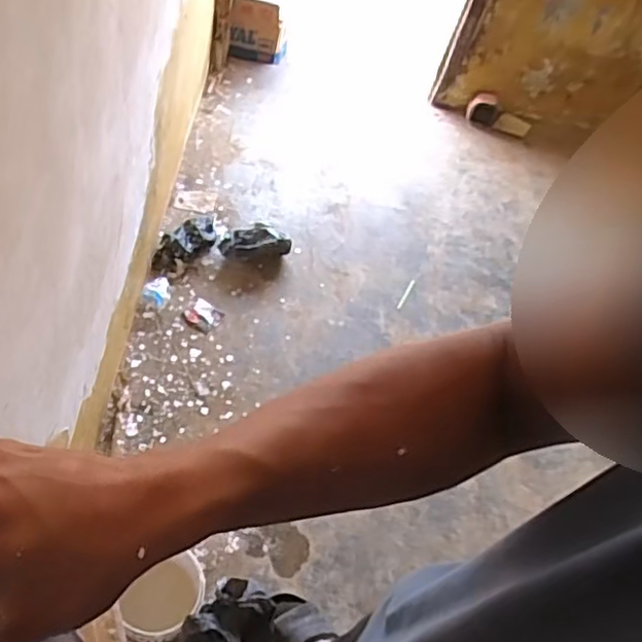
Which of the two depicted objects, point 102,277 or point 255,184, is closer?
point 102,277

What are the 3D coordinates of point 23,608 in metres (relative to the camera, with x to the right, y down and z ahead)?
(-0.115, 0.111, 0.222)

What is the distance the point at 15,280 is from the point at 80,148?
0.805 ft

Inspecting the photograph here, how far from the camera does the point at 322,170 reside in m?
2.127

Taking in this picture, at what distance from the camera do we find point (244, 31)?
2.248m

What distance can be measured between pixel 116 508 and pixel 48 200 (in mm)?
623

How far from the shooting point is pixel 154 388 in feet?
4.965

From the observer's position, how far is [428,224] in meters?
2.074

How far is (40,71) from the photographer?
68.9 cm

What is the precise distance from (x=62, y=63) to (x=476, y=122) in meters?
1.890

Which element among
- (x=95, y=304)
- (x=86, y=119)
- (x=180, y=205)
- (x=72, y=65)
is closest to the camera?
(x=72, y=65)

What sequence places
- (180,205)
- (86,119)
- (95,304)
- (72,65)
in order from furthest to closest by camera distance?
(180,205)
(95,304)
(86,119)
(72,65)

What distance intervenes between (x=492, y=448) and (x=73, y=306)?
79.7cm

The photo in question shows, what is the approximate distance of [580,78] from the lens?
235.3 centimetres

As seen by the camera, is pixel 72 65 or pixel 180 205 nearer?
pixel 72 65

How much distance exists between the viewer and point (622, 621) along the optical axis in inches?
10.56

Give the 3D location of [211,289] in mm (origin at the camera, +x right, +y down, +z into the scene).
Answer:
(-315, -82, 1722)

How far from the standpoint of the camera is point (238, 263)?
1769 mm

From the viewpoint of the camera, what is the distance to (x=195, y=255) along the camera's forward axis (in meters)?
1.750

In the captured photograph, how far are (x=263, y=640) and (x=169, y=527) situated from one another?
3.482 feet

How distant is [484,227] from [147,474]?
1963mm

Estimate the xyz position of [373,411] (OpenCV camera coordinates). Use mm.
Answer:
(21, 46, 329)
